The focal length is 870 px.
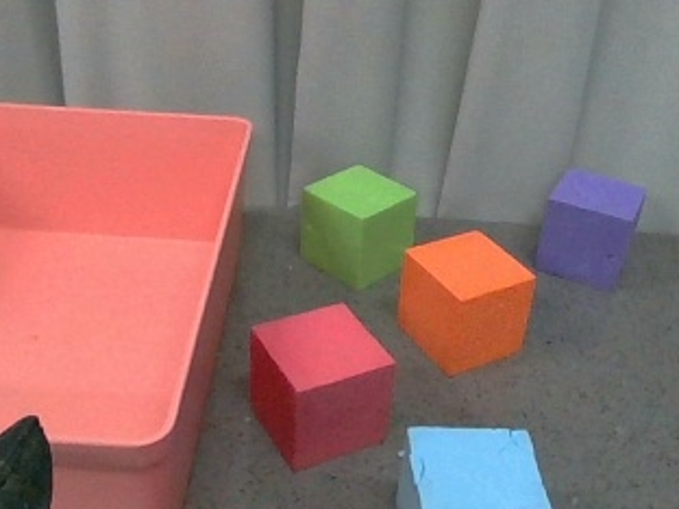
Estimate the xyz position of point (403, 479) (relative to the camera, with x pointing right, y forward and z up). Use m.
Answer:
(0.031, 0.420, -0.110)

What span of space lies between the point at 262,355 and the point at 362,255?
164 millimetres

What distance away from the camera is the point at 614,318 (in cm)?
62.7

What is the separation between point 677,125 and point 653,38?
0.072 meters

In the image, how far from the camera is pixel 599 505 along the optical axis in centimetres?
46.9

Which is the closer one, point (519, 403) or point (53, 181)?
point (519, 403)

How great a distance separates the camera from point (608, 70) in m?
0.673

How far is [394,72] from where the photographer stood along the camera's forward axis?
67.6cm

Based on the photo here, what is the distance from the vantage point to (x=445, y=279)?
544 millimetres

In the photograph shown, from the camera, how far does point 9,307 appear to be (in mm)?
586

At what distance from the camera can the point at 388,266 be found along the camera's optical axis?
65.3 cm

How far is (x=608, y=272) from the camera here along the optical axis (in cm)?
64.9

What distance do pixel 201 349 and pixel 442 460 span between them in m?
0.131

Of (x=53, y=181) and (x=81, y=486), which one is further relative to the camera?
(x=53, y=181)

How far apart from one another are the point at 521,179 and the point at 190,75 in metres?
0.276

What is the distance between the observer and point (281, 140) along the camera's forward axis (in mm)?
718

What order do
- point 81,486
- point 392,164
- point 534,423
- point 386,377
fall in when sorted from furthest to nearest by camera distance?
point 392,164
point 534,423
point 386,377
point 81,486

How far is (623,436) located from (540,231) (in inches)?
9.50

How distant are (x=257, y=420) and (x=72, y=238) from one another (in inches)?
9.78

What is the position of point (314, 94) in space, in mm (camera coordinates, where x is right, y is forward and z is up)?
(-19, 676, 123)

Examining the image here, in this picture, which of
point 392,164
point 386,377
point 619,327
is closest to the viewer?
point 386,377

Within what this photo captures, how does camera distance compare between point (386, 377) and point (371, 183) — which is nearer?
point (386, 377)

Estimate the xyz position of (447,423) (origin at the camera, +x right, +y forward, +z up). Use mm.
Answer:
(65, 519, -101)
